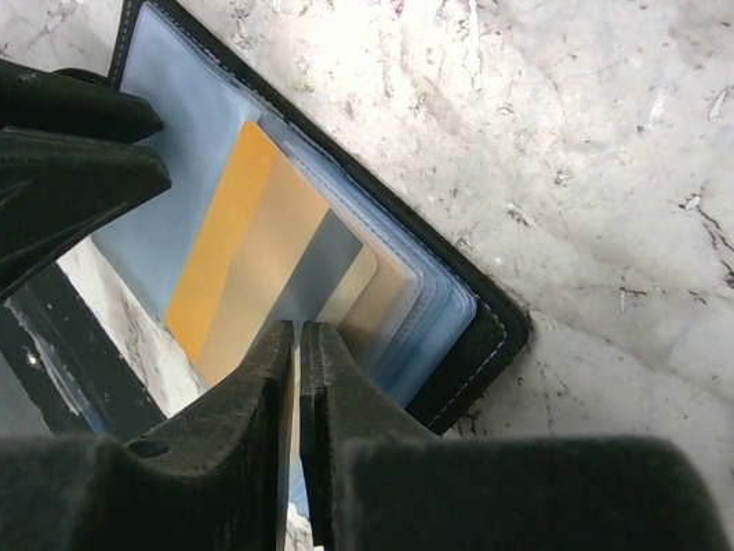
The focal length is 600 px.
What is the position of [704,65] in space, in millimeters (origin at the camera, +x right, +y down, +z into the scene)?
(53, -33, 96)

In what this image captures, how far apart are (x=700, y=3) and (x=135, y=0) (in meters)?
0.154

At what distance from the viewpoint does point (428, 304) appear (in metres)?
0.131

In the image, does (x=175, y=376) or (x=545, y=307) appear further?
(x=175, y=376)

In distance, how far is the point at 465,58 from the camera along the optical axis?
0.394 feet

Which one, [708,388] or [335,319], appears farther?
[335,319]

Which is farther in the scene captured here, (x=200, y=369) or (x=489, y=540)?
(x=200, y=369)

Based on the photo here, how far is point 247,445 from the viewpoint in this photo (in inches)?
2.99

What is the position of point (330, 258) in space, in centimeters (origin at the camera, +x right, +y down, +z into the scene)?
(-0.9, -0.4, 14.6)

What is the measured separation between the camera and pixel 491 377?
13.1 centimetres

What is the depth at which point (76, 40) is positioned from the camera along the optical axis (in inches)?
8.36

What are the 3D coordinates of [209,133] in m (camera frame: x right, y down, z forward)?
(-0.046, -0.041, 0.169)

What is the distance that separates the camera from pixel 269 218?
157 mm

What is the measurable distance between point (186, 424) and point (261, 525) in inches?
0.67

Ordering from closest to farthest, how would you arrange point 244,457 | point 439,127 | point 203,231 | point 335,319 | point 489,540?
1. point 489,540
2. point 244,457
3. point 439,127
4. point 335,319
5. point 203,231

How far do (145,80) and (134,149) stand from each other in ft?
0.112

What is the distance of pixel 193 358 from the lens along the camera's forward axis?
19.7 cm

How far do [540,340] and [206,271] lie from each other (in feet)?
0.335

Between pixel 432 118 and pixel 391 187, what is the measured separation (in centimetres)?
2.0

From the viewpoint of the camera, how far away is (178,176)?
0.183 m

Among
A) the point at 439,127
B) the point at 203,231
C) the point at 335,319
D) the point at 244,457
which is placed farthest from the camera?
the point at 203,231

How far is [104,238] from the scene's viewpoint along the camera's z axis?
0.225 m

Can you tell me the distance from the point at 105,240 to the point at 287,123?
0.112 meters
